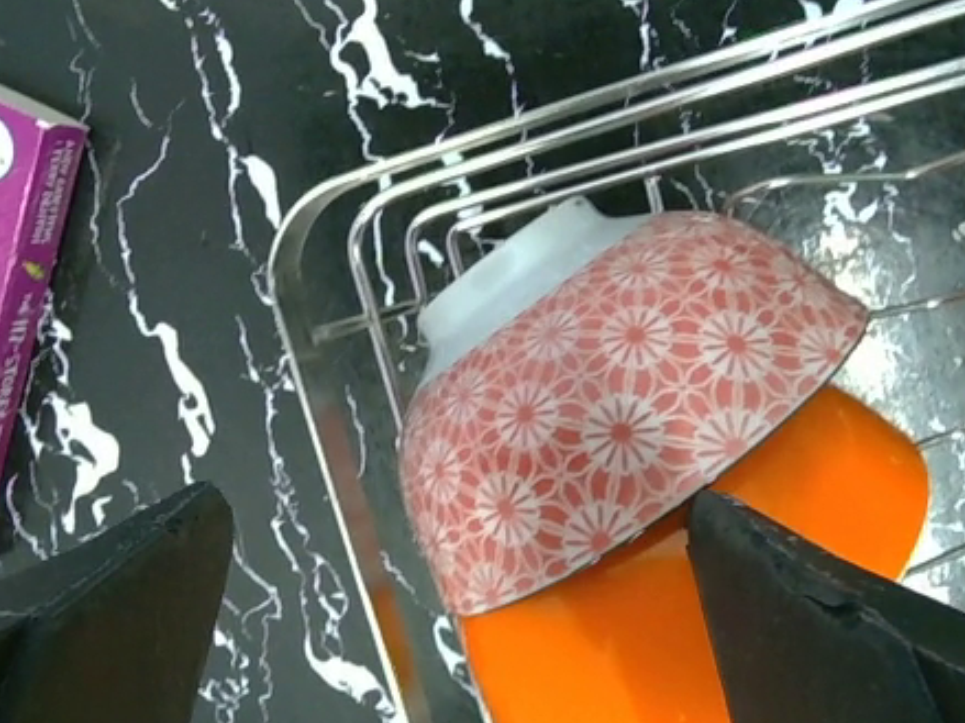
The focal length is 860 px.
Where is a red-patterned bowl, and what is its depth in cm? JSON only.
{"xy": [614, 361], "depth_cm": 15.5}
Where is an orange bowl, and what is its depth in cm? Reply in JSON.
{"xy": [594, 669], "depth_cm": 16.2}
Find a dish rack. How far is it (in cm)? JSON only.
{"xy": [950, 137], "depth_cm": 24.8}
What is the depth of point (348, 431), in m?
0.314
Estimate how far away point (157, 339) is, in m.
0.325
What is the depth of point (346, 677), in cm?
33.7
